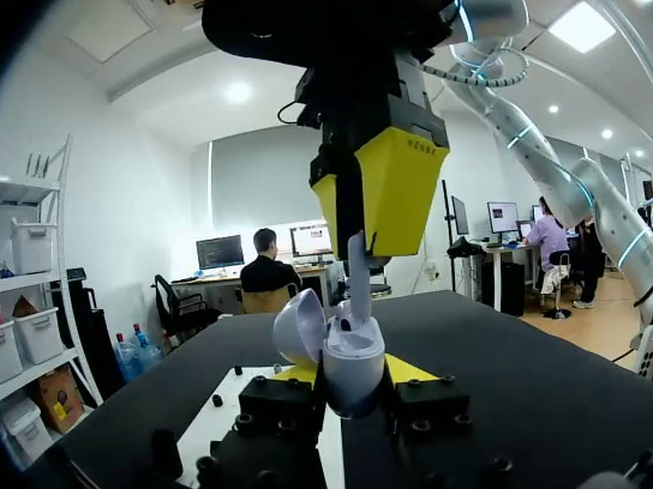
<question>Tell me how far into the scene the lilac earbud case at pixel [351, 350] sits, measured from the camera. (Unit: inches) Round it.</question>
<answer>~3 in</answer>
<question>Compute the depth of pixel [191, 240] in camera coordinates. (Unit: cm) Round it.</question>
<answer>~291 cm</answer>
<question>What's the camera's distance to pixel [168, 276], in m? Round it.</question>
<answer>~2.35 m</answer>
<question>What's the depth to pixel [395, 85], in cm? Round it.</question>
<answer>~7 cm</answer>
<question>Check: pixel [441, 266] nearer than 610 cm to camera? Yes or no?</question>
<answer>yes</answer>
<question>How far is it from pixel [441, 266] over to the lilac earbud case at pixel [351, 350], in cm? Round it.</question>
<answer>~309 cm</answer>
